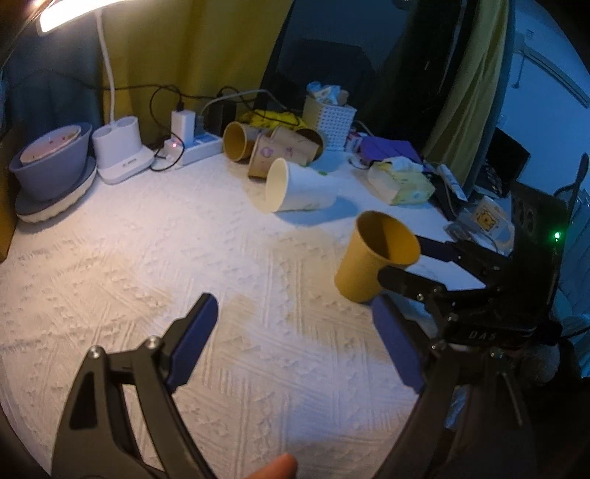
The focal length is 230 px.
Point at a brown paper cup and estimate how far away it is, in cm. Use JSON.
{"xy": [240, 137], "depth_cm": 36.9}
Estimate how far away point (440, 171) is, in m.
0.50
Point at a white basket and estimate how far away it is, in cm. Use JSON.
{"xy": [332, 120], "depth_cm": 46.0}
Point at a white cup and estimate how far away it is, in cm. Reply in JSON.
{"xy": [294, 186], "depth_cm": 26.4}
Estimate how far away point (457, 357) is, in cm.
6.2
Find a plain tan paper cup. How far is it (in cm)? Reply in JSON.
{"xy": [382, 241], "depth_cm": 23.2}
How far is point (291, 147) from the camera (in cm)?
33.6
